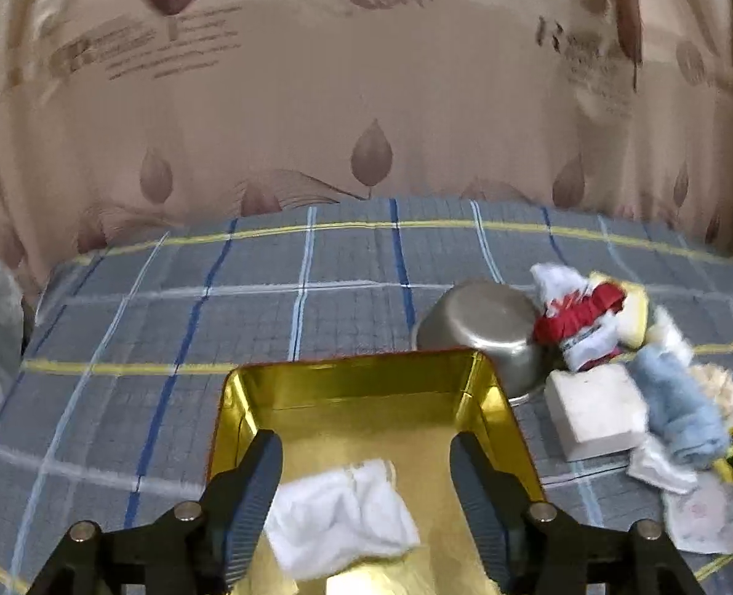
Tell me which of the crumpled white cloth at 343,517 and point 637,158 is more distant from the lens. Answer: point 637,158
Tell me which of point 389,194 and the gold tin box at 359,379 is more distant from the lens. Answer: point 389,194
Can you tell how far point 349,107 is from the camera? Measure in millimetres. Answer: 414 mm
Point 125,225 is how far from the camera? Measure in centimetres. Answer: 47.0 cm
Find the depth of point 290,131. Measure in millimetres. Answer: 427 mm
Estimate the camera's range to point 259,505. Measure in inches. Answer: 3.4 in
